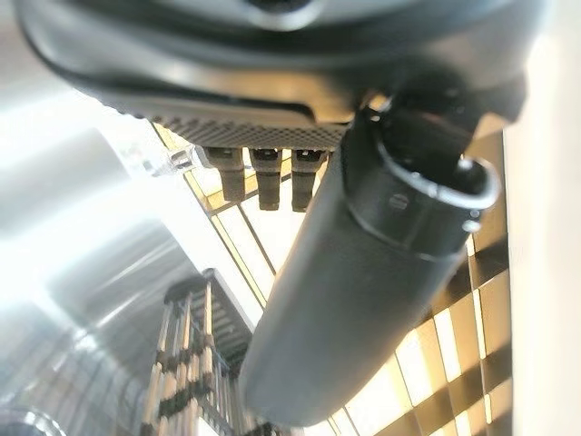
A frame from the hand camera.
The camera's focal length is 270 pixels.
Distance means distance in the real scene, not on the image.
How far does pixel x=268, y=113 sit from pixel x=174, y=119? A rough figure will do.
23 mm
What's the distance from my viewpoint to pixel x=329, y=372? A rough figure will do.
69 mm
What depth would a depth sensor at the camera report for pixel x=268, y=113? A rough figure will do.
63 mm
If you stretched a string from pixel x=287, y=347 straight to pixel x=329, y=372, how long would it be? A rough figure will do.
12 mm
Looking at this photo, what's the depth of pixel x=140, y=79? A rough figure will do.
53 mm
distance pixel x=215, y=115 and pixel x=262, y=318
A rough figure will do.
54 mm
